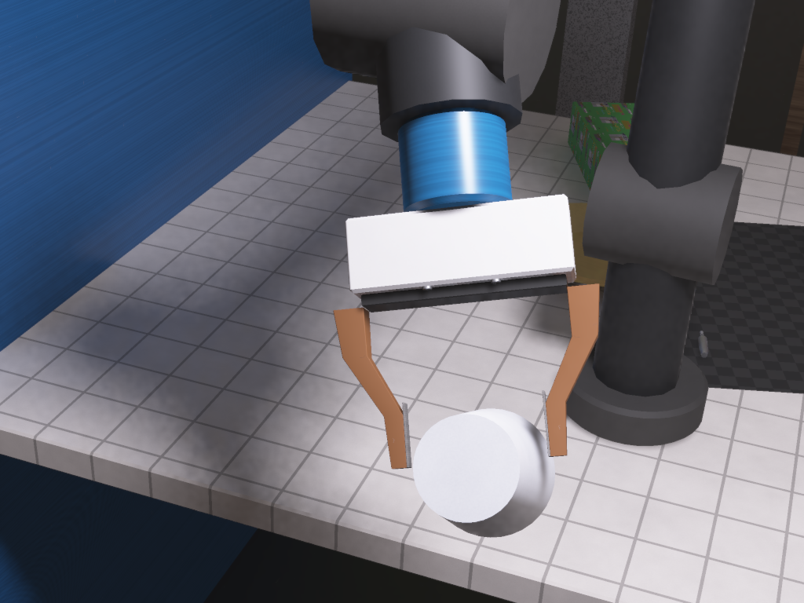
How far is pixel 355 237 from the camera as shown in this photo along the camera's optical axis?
1.940 ft

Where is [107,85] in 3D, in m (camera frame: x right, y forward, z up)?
(-0.286, 1.154, 0.209)

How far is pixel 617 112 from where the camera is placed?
1.53 meters

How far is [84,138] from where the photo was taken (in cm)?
113.6

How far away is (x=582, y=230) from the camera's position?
52.92 inches

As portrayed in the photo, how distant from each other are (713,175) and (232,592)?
1.03 meters

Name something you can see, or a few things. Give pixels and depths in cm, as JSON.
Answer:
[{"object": "cup", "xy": [485, 472], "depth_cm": 52.4}]

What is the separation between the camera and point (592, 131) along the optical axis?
1.47m

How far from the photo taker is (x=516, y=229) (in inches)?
22.75

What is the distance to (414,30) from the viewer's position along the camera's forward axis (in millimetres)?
584

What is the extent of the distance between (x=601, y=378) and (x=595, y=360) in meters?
0.02

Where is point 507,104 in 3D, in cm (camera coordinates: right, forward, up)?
(5.2, 58.6, 9.7)

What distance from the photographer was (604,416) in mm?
991

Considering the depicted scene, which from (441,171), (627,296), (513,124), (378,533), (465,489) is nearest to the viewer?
(465,489)

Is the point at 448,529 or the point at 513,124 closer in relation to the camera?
the point at 513,124

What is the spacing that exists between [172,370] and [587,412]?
369 millimetres

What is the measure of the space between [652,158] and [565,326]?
0.29 m

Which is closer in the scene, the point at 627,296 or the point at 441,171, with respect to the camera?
the point at 441,171
